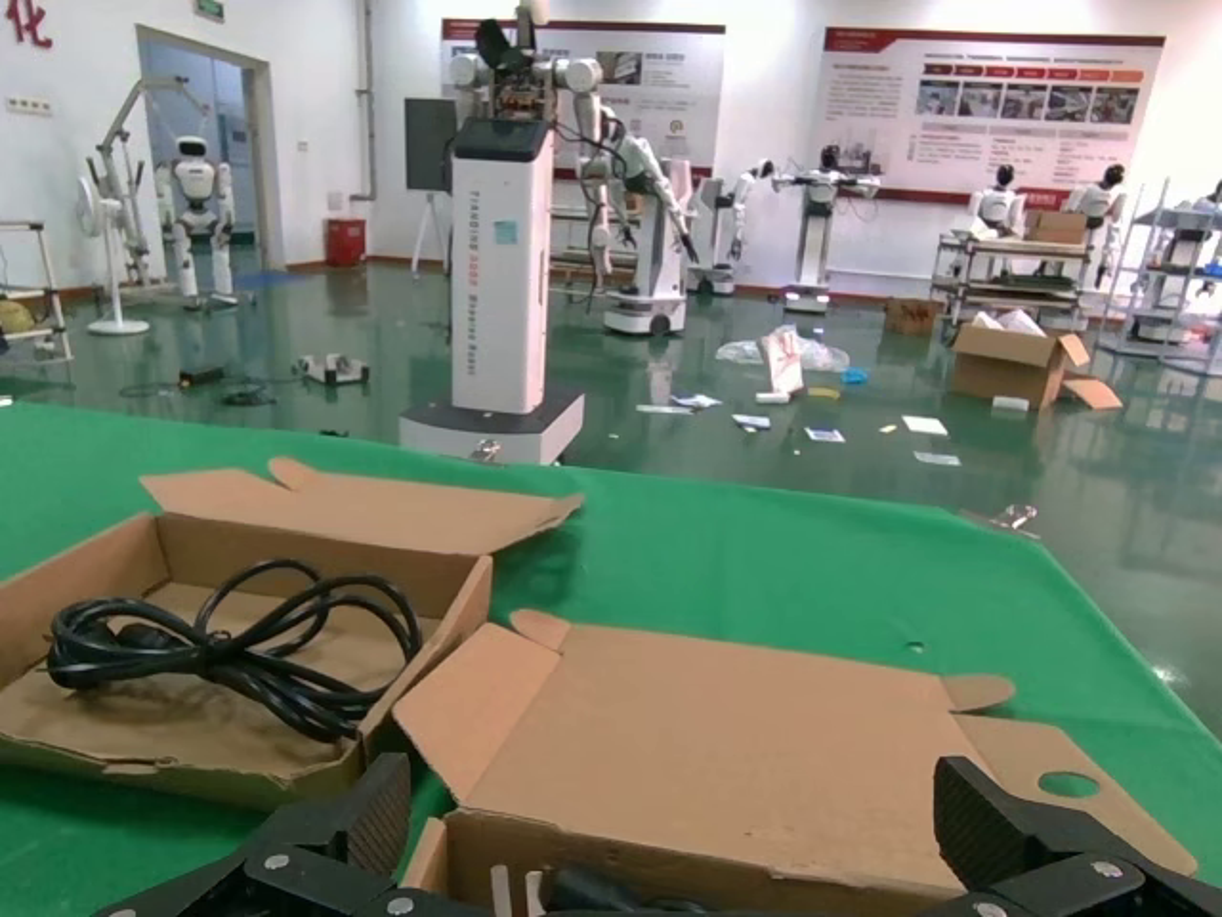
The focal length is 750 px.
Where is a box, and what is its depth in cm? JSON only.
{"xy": [176, 734], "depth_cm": 38.9}
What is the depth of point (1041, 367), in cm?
429.2
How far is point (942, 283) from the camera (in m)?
6.08
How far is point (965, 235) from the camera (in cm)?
593.5
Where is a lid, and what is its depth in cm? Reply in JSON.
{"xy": [367, 511], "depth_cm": 64.1}
